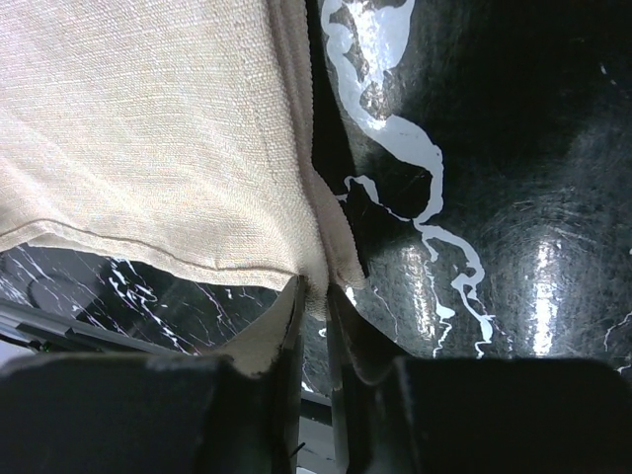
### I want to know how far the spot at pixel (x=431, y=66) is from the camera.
90 millimeters

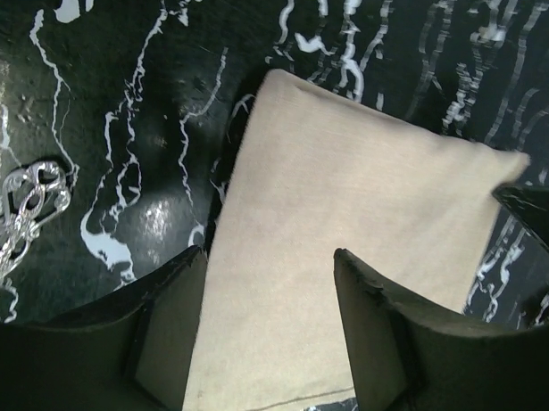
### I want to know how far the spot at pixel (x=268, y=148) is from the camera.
188 millimeters

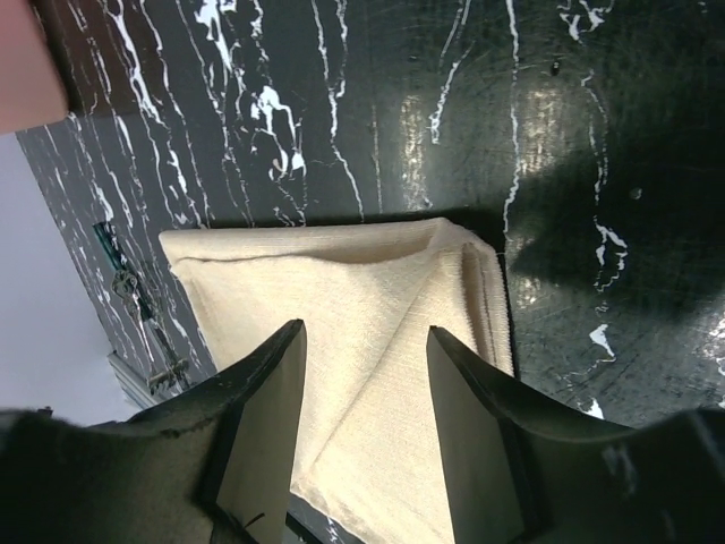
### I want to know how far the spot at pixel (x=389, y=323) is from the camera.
193 millimeters

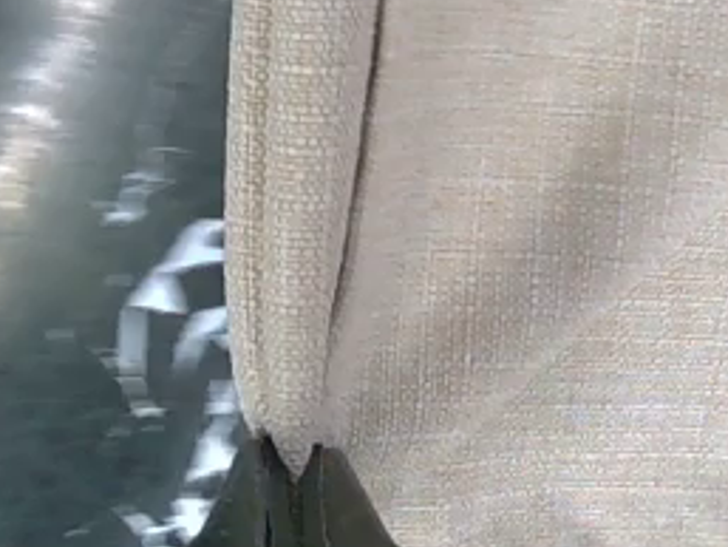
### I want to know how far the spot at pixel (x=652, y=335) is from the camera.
178 millimeters

